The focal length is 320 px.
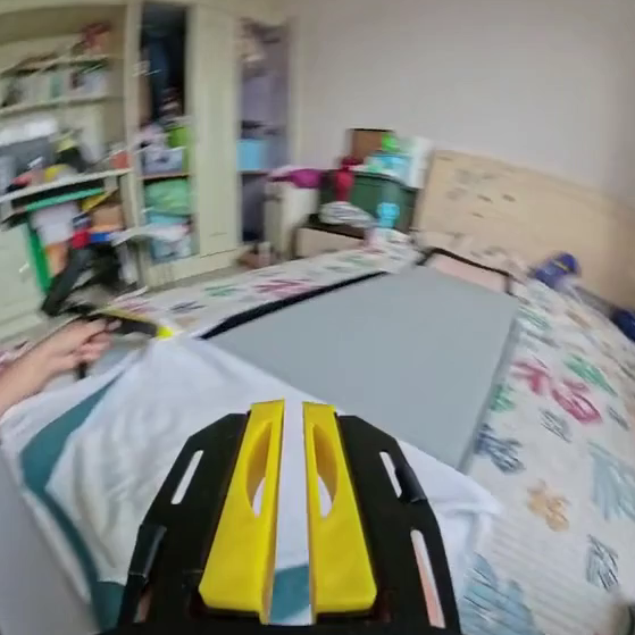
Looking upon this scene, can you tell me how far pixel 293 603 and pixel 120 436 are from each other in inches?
13.12

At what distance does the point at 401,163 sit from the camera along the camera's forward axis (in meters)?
2.491

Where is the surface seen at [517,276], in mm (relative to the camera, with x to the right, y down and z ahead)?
(1271, -330, 1886)

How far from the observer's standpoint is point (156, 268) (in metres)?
2.796

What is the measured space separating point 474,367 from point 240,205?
322.7 cm

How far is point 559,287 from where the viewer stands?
77.34 inches

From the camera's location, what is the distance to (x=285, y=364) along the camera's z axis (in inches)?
23.75

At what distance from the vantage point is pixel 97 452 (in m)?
0.346

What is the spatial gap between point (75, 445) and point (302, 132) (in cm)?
353.8

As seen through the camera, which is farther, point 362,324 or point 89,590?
point 362,324

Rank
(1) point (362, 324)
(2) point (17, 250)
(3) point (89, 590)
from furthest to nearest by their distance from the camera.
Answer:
(2) point (17, 250) > (1) point (362, 324) > (3) point (89, 590)

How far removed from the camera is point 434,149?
2.508 m

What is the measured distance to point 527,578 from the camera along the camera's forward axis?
251 millimetres

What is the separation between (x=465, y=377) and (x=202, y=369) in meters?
0.529

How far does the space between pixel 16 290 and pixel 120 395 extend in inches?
97.06

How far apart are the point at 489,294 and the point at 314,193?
1990 mm

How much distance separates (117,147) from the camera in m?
2.341

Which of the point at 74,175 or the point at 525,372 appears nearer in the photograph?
the point at 525,372

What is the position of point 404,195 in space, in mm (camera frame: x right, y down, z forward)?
(716, -1025, 2596)

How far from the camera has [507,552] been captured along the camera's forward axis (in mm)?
287

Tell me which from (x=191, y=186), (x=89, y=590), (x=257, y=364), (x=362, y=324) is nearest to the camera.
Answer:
(x=89, y=590)

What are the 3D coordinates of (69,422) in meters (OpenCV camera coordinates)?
(-0.393, 0.140, 0.391)

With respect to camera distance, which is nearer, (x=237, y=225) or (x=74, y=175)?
(x=74, y=175)
